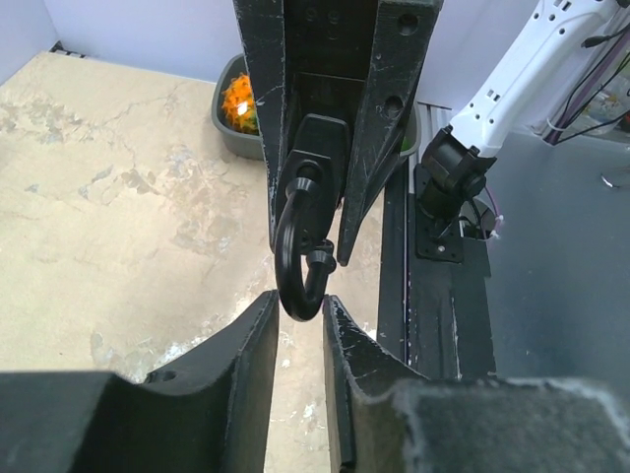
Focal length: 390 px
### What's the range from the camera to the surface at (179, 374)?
Roughly 7.5 centimetres.

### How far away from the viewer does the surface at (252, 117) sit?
It's roughly 60.1 centimetres from the lens.

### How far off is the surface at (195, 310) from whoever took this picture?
Looks like 48.0 centimetres.

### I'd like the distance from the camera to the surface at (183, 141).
It's 65.5 centimetres away.

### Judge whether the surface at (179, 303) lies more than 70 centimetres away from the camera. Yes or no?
No

